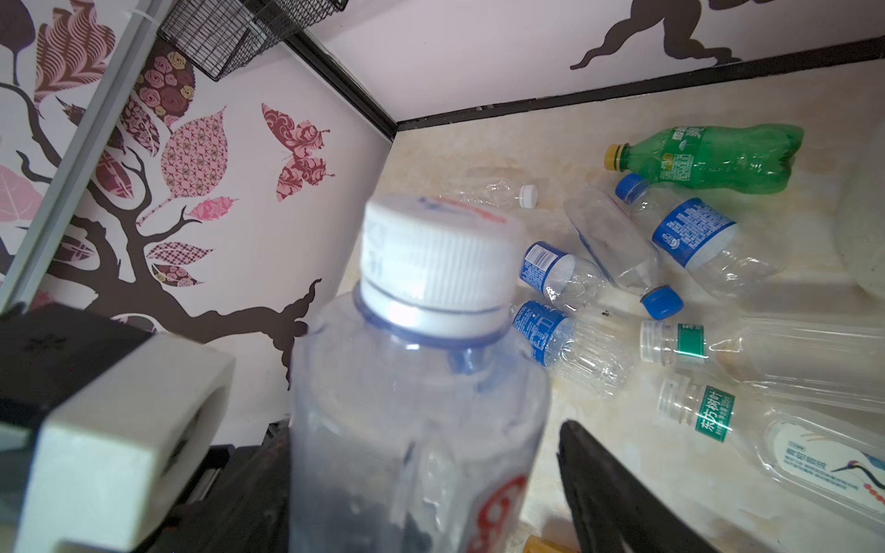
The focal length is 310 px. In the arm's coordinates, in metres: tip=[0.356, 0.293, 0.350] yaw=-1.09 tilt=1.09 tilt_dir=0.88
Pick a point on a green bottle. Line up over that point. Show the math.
Green bottle: at (709, 158)
Where the gripper would land: (611, 436)
Offset right in the picture ≈ 0.156 m
Offset up in the picture ≈ 0.230 m
Picture right, in the arm's axes = (cos(yaw), sin(yaw)) = (cos(-1.09), sin(-1.09)) = (0.462, -0.887)
Picture up, in the arm's axes = (-sin(yaw), cos(yaw)) = (0.887, 0.462)
Move = offset right * picture right + offset up * picture up = 0.156 * (0.462, -0.887) + 0.230 * (0.887, 0.462) = (0.276, -0.032) m
Target = tip + move = (0.356, 0.293) + (0.276, -0.032) = (0.632, 0.261) m
Distance to move = sqrt(0.276^2 + (-0.032)^2) = 0.278 m
Already lined up (within 0.02 m)? 0.278 >= 0.02, so no
